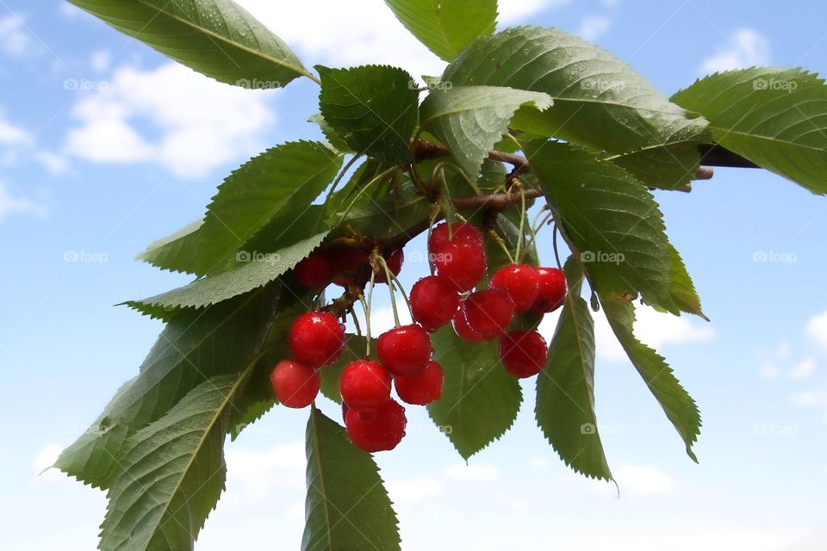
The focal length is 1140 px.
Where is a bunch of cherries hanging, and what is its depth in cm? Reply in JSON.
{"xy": [413, 339], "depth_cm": 40.3}
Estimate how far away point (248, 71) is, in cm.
44.5
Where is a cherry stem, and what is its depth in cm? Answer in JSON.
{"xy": [521, 223], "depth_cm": 42.4}
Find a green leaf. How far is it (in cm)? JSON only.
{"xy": [587, 99], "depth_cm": 40.3}
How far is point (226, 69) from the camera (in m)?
0.443
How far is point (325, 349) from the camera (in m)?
0.403
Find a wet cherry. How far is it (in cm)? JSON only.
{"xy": [377, 427], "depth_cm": 41.4}
